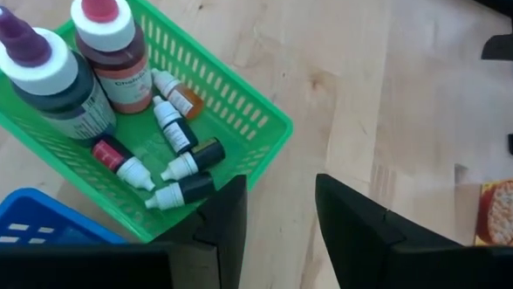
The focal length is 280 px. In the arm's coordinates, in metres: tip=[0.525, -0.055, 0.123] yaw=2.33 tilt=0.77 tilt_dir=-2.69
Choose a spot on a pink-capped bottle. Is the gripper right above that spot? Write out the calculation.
Pink-capped bottle: at (108, 36)
Spot straight below the gripper: (224, 214)
Gap right in the picture ~ -0.077 m
Gap up in the picture ~ 0.070 m
Picture right, in the arm's axes = (cos(yaw), sin(yaw)) = (cos(2.33), sin(2.33)) = (-0.688, 0.725)
Picture up, in the arm's axes = (-sin(yaw), cos(yaw)) = (-0.725, -0.688)
Move = gap right * picture right + gap up * picture up = -0.077 * (-0.688, 0.725) + 0.070 * (-0.725, -0.688) = (0.002, -0.104) m
New position = tip + move = (0.525, -0.055) + (0.002, -0.104) = (0.527, -0.159) m
Length of the move = sqrt(0.002**2 + (-0.104)**2) = 0.104 m
Lined up (within 0.02 m)? 0.104 >= 0.02, so no
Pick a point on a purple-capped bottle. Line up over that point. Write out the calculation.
Purple-capped bottle: at (54, 84)
Spot straight below the gripper: (224, 214)
Gap right in the picture ~ -0.096 m
Gap up in the picture ~ 0.044 m
Picture right, in the arm's axes = (cos(yaw), sin(yaw)) = (cos(2.33), sin(2.33)) = (-0.688, 0.725)
Picture up, in the arm's axes = (-sin(yaw), cos(yaw)) = (-0.725, -0.688)
Move = gap right * picture right + gap up * picture up = -0.096 * (-0.688, 0.725) + 0.044 * (-0.725, -0.688) = (0.034, -0.100) m
New position = tip + move = (0.525, -0.055) + (0.034, -0.100) = (0.559, -0.155) m
Length of the move = sqrt(0.034**2 + (-0.100)**2) = 0.106 m
Lined up before the move (within 0.02 m)? 0.106 >= 0.02, so no
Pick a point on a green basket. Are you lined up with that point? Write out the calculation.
Green basket: at (240, 118)
Spot straight below the gripper: (224, 214)
Gap right in the picture ~ 0.004 m
Gap up in the picture ~ 0.068 m
Picture right, in the arm's axes = (cos(yaw), sin(yaw)) = (cos(2.33), sin(2.33)) = (-0.688, 0.725)
Picture up, in the arm's axes = (-sin(yaw), cos(yaw)) = (-0.725, -0.688)
Move = gap right * picture right + gap up * picture up = 0.004 * (-0.688, 0.725) + 0.068 * (-0.725, -0.688) = (-0.052, -0.044) m
New position = tip + move = (0.525, -0.055) + (-0.052, -0.044) = (0.473, -0.099) m
Length of the move = sqrt((-0.052)**2 + (-0.044)**2) = 0.068 m
Lined up (within 0.02 m)? 0.068 >= 0.02, so no
